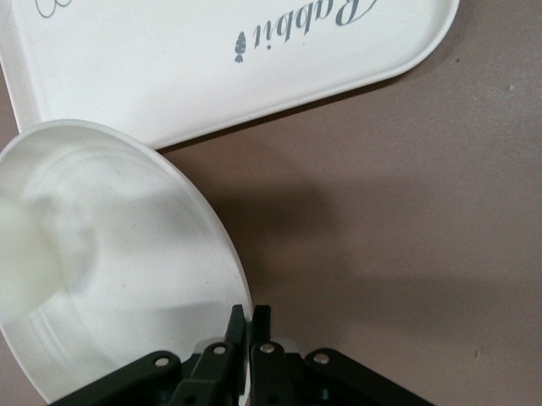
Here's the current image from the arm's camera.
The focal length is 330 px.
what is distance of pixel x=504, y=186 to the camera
153 mm
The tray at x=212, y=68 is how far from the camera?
192 mm
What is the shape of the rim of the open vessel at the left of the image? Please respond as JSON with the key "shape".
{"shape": "round"}
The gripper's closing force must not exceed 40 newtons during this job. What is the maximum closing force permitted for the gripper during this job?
40 newtons
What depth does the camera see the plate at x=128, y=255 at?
199 mm
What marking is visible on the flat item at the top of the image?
It bears grey decorative lettering that appears upside down, including the word "Rabbit".
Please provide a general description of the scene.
A black gripper is positioned at the edge of a white, bowl-like vessel on a brownish surface. A white tray with printed lettering lies at the top of the view, and soft shadows fall across the surface to the right.
